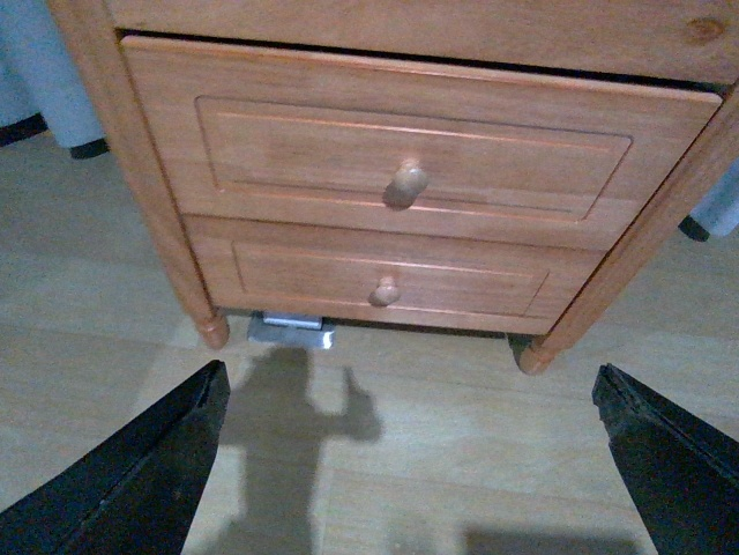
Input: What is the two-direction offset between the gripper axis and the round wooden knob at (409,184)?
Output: 1.9 centimeters to the right, 2.9 centimeters down
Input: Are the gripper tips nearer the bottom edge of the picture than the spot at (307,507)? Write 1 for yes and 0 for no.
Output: 0
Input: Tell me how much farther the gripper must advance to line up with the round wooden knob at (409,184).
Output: ~22.8 centimeters
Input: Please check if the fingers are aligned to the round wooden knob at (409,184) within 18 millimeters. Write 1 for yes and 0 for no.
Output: 0
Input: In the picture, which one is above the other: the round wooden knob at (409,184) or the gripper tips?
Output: the round wooden knob at (409,184)
